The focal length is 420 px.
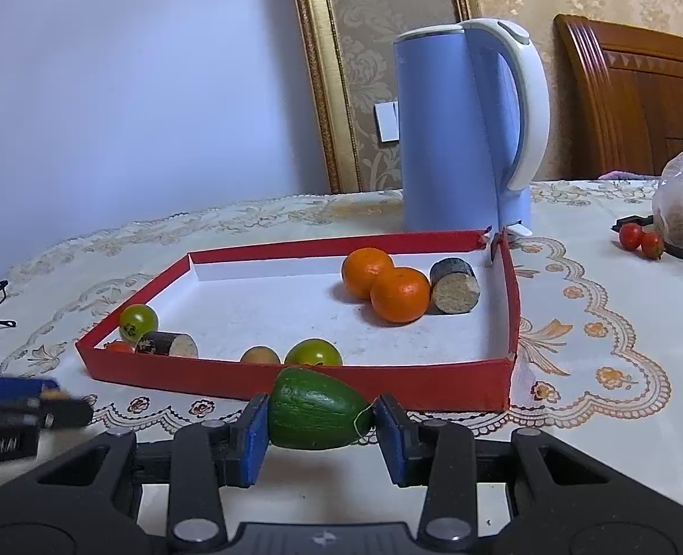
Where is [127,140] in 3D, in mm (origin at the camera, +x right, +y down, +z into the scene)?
(-562, -371, 1001)

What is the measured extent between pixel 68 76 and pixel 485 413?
1.262 metres

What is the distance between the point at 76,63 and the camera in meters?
0.912

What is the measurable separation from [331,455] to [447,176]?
0.301 metres

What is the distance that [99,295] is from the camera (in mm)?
482

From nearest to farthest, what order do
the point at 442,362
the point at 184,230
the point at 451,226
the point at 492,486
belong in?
the point at 492,486, the point at 442,362, the point at 451,226, the point at 184,230

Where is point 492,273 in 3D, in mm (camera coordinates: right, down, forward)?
(128, -5, 349)

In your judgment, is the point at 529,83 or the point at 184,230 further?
the point at 184,230

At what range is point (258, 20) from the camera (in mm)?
904

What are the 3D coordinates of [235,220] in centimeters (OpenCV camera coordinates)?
(-17.0, -9.2, 67.5)

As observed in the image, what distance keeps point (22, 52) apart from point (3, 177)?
1.298ft

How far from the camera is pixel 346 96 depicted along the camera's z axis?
2.945 ft

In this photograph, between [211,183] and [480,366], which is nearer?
[480,366]

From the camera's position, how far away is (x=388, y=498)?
0.176 meters

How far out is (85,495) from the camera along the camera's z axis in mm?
56

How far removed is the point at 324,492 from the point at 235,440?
111 mm

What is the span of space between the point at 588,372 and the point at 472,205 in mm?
228

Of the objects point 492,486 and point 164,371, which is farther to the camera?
point 164,371

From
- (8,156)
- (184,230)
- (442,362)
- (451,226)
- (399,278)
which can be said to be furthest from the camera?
(8,156)

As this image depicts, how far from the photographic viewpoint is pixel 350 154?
940 mm

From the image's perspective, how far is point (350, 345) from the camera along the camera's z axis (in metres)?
0.298

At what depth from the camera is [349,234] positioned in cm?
52.1

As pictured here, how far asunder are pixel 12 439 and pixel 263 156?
97.7cm
